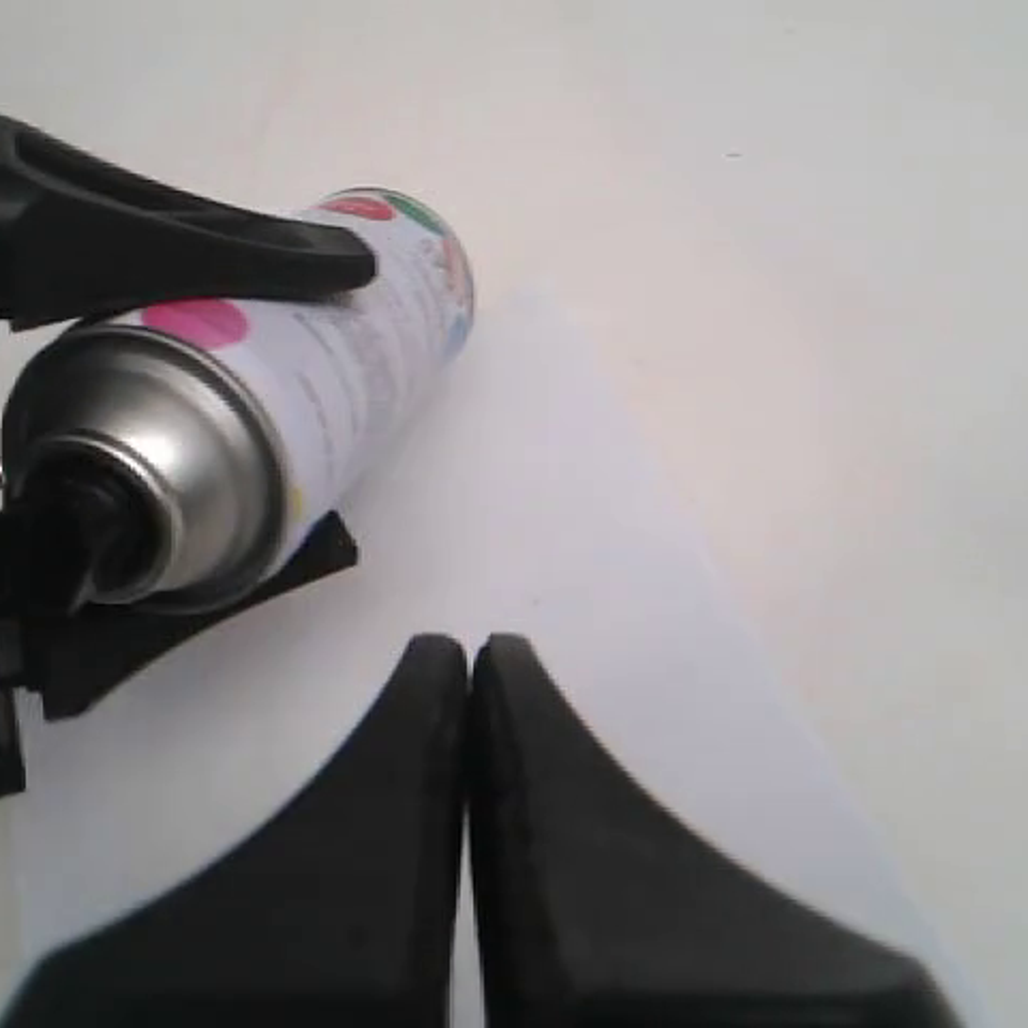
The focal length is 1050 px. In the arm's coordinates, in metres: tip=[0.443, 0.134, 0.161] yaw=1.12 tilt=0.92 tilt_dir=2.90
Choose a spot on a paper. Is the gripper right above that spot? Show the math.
Paper: pixel (521, 515)
Going straight down, the gripper lands at: (631, 949)
Error right in the picture ≈ -0.025 m
Error up in the picture ≈ 0.129 m
Picture right, in the arm's axes = (cos(yaw), sin(yaw)) = (cos(1.12), sin(1.12)) = (0.436, 0.900)
Picture up, in the arm's axes = (-sin(yaw), cos(yaw)) = (-0.900, 0.436)
Move = error right * picture right + error up * picture up = -0.025 * (0.436, 0.900) + 0.129 * (-0.900, 0.436) = (-0.127, 0.034) m
Target = tip + move = (0.443, 0.134) + (-0.127, 0.034) = (0.316, 0.168) m
Length of the move = sqrt((-0.127)^2 + 0.034^2) = 0.131 m
Lined up (within 0.02 m)? 0.131 >= 0.02, so no
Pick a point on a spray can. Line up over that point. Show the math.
Spray can: pixel (183, 437)
Going straight down, the gripper lands at: (631, 949)
Error right in the picture ≈ -0.063 m
Error up in the picture ≈ 0.074 m
Picture right, in the arm's axes = (cos(yaw), sin(yaw)) = (cos(1.12), sin(1.12)) = (0.436, 0.900)
Picture up, in the arm's axes = (-sin(yaw), cos(yaw)) = (-0.900, 0.436)
Move = error right * picture right + error up * picture up = -0.063 * (0.436, 0.900) + 0.074 * (-0.900, 0.436) = (-0.094, -0.024) m
Target = tip + move = (0.443, 0.134) + (-0.094, -0.024) = (0.349, 0.110) m
Length of the move = sqrt((-0.094)^2 + (-0.024)^2) = 0.097 m
Already lined up (within 0.02 m)? 0.097 >= 0.02, so no
